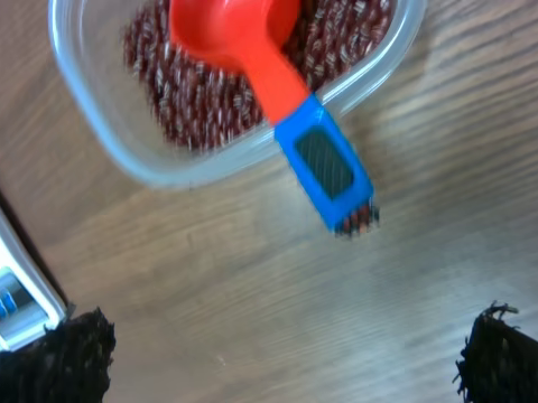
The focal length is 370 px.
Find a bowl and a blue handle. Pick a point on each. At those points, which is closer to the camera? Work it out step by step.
Bowl: pixel (86, 21), depth ~ 17.4 cm
Blue handle: pixel (331, 172), depth ~ 13.1 cm
Comparison: 13.1 < 17.4
Answer: blue handle
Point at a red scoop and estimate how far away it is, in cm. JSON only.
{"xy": [235, 45], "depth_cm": 15.4}
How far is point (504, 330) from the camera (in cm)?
8.2
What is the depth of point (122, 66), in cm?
19.3
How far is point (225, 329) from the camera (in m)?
0.272
